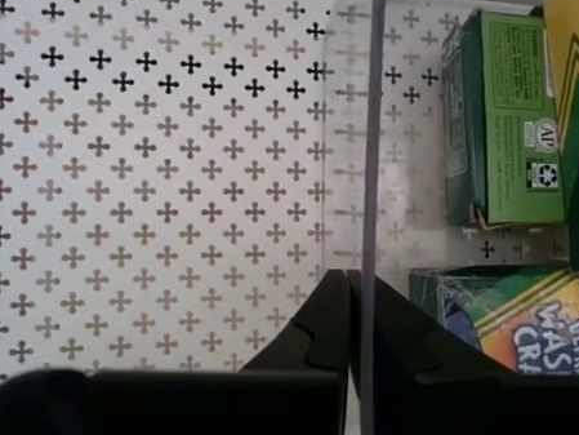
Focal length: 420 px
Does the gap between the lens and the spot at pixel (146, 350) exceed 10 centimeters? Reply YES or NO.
YES

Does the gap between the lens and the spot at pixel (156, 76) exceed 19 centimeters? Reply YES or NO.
YES

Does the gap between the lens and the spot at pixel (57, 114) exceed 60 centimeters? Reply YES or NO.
NO

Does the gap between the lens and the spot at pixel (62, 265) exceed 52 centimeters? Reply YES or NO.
NO

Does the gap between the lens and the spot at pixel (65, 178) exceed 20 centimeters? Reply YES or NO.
YES

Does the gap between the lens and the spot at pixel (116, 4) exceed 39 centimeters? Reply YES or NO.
NO

